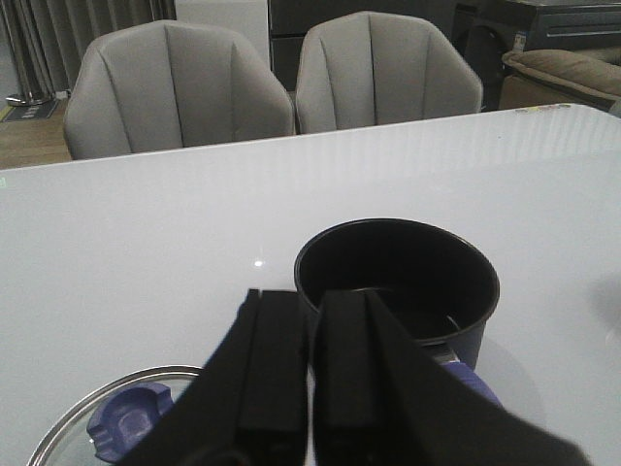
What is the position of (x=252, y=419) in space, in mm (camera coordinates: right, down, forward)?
(-9, 32, 75)

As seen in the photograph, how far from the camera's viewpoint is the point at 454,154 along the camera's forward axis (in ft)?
2.84

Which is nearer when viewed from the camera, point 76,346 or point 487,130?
point 76,346

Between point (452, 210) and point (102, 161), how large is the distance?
597 mm

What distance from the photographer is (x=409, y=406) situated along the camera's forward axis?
0.07 metres

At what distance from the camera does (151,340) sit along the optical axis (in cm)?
47.2

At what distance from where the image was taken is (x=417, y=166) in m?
0.82

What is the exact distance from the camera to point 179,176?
2.609 ft

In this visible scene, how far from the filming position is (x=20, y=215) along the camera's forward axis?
690 millimetres

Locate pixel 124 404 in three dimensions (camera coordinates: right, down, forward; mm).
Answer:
(-132, 135, 342)

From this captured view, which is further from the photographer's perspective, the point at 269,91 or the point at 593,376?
the point at 269,91

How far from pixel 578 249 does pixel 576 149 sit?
0.36 m

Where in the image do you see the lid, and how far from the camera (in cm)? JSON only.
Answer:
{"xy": [114, 416], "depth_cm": 33.3}

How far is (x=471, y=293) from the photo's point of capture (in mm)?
438

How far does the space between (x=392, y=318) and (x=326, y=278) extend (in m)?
0.40

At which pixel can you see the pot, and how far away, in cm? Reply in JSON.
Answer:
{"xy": [398, 282], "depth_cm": 51.1}

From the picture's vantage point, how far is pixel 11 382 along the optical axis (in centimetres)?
42.8

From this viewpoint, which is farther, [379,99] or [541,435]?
[379,99]

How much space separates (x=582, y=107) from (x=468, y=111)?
24.6 cm
